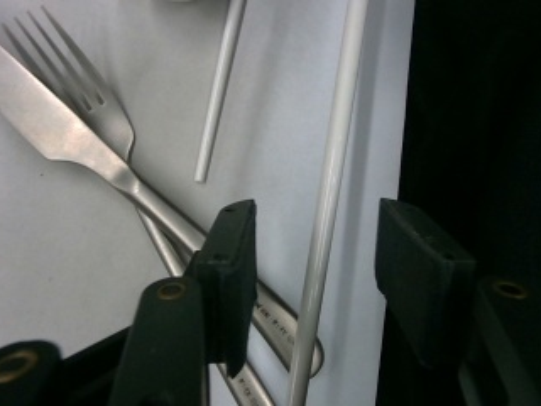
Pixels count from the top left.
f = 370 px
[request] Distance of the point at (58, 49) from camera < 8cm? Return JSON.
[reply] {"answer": false}
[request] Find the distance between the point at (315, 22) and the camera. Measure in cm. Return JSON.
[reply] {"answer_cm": 17.2}
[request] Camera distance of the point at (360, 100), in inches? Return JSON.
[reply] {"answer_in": 6.6}
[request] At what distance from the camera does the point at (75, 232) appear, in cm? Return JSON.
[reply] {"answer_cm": 16.0}
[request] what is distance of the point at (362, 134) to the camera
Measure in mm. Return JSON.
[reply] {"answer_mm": 165}
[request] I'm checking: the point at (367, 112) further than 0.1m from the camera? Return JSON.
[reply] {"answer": true}
